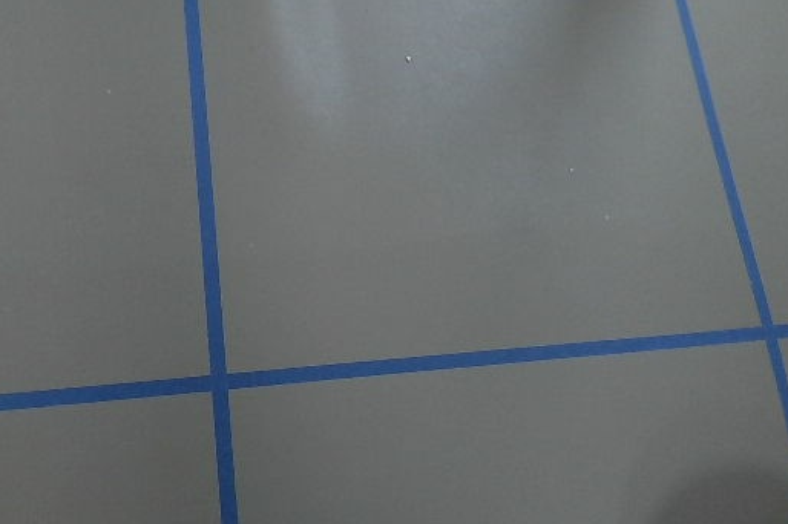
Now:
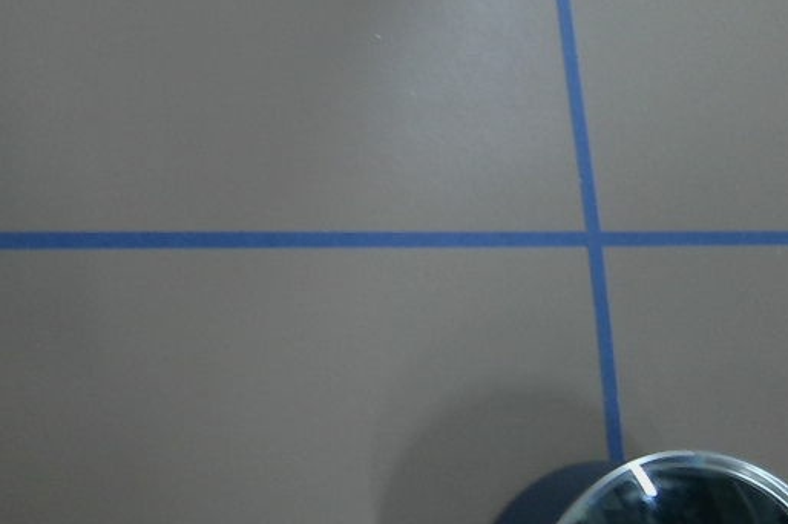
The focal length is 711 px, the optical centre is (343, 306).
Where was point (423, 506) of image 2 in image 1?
out of view
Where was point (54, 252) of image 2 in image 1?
[339, 381]
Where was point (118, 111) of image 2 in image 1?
[374, 254]
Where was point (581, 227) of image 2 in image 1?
[758, 323]
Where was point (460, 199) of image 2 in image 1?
[658, 307]
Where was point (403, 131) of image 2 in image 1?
[604, 251]
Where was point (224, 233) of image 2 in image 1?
[473, 353]
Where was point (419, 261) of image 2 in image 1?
[633, 364]
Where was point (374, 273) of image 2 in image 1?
[598, 378]
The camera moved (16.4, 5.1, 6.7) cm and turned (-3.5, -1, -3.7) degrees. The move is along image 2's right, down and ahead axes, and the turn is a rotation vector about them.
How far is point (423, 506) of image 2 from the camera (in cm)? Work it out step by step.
In image 1: out of view, so can't triangulate
Depth ≈ 40.5 cm
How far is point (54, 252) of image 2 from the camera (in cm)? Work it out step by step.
In image 1: (339, 381)
Lens distortion: small
With the camera's turn undone = (339, 381) rotated by (3.5, 1, 3.7) degrees = (348, 337)
Disparity in x = 348 − 54 = 294 px
Pixels from centre = 348 − 343 = 5 px
Depth = (focal length × move right − pixels from centre × move ahead) / disparity = (711 × 16.4 − 5 × 6.7) / 294 = (11660.4 − 33.5) / 294 = 11626.9 / 294 = 39.5 cm
